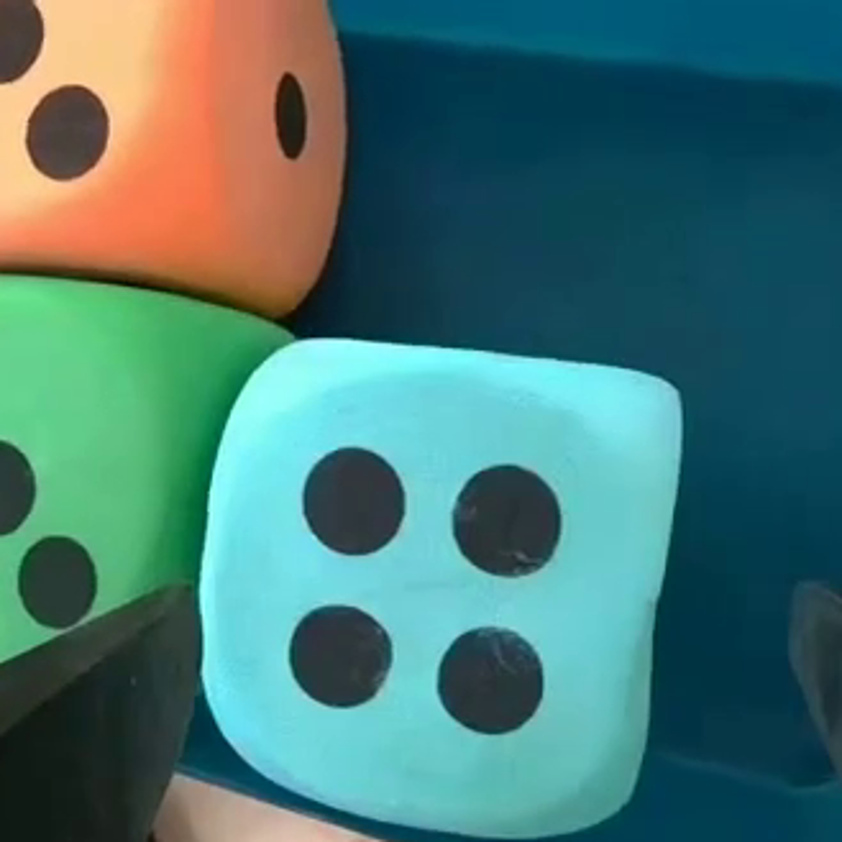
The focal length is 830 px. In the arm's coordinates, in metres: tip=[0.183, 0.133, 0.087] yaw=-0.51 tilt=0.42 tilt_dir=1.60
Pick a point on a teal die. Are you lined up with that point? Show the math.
Teal die: pixel (436, 589)
Going straight down, the gripper lands at: (518, 594)
Error right in the image ≈ -0.013 m
Error up in the image ≈ 0.001 m
Image right, in the arm's axes = (cos(yaw), sin(yaw)) = (cos(-0.51), sin(-0.51)) = (0.873, -0.488)
Image up, in the arm's axes = (-sin(yaw), cos(yaw)) = (0.488, 0.873)
Move = error right × image right + error up × image up = -0.013 × (0.873, -0.488) + 0.001 × (0.488, 0.873) = (-0.011, 0.007) m
Goal = tip + move = (0.183, 0.133) + (-0.011, 0.007) = (0.172, 0.140) m
Length of the move = √((-0.011)² + 0.007²) = 0.013 m
Lined up (within 0.02 m)? 0.013 < 0.02, so yes
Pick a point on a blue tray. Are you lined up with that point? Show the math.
Blue tray: pixel (830, 305)
Going straight down, the gripper lands at: (518, 594)
Error right in the image ≈ 0.063 m
Error up in the image ≈ 0.057 m
Image right, in the arm's axes = (cos(yaw), sin(yaw)) = (cos(-0.51), sin(-0.51)) = (0.873, -0.488)
Image up, in the arm's axes = (-sin(yaw), cos(yaw)) = (0.488, 0.873)
Move = error right × image right + error up × image up = 0.063 × (0.873, -0.488) + 0.057 × (0.488, 0.873) = (0.083, 0.019) m
Goal = tip + move = (0.183, 0.133) + (0.083, 0.019) = (0.266, 0.152) m
Length of the move = √(0.083² + 0.019²) = 0.085 m
Lined up (within 0.02 m)? 0.085 ≥ 0.02, so no
